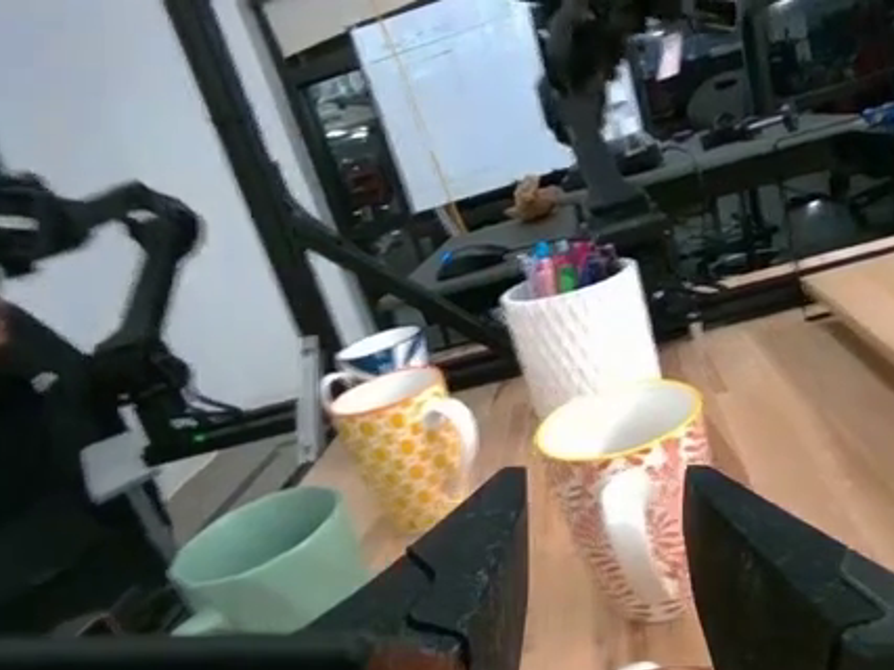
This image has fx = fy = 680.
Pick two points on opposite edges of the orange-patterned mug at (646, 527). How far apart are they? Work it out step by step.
Actual size ≈ 12.1 cm
Opposite edges: (611, 392), (670, 617)
Size in pixels = sqrt((670 - 611)^2 + (617 - 392)^2) = 233 px
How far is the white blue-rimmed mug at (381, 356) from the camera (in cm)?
61.4
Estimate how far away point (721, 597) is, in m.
0.089
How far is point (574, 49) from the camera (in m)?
0.541
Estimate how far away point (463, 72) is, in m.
3.041
